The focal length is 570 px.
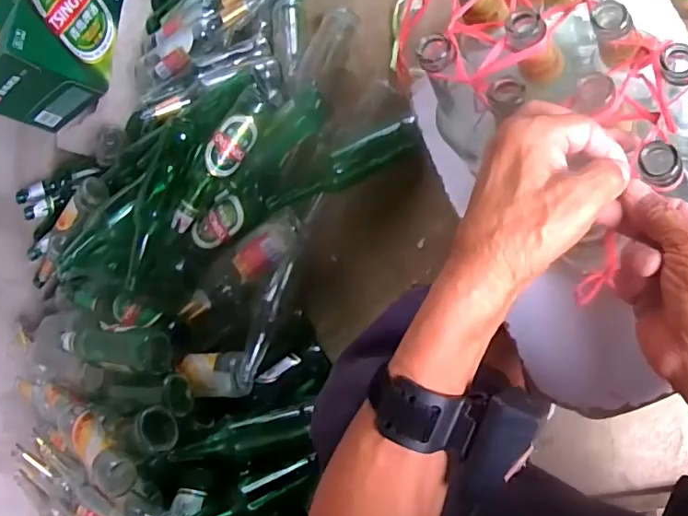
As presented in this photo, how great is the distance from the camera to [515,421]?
0.942ft

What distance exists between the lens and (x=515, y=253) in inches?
10.69

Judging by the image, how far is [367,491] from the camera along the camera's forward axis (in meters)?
0.300

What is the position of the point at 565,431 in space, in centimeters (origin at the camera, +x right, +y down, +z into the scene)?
(30.1, 24.5, 72.6)

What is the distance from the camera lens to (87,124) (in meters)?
1.077

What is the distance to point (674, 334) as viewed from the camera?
0.257m

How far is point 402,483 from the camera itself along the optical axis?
30.4cm

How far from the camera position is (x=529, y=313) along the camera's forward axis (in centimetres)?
57.1

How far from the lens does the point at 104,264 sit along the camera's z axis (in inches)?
35.12

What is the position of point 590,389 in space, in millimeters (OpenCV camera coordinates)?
(244, 135, 523)

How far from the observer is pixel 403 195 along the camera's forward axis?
89.8cm
